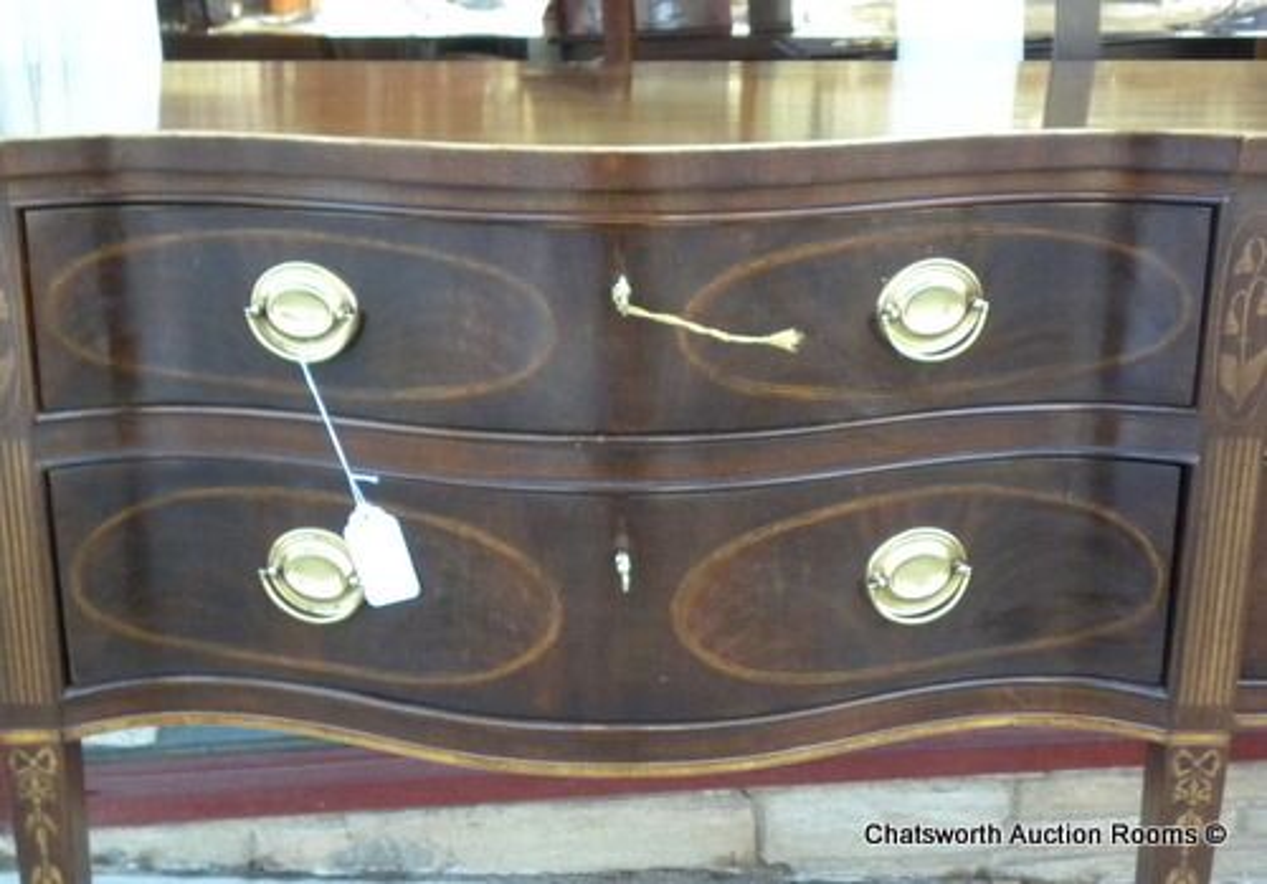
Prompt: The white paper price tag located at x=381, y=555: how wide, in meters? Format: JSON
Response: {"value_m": 0.030}

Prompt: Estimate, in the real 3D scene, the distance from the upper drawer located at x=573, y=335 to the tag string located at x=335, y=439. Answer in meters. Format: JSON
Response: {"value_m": 0.150}

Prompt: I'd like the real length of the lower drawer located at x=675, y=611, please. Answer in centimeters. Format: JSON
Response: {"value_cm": 62.2}

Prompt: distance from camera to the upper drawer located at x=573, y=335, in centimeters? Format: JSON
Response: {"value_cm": 132.5}

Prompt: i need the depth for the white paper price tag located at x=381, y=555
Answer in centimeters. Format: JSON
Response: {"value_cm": 135.8}

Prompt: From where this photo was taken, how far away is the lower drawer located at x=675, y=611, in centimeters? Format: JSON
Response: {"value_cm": 138.0}

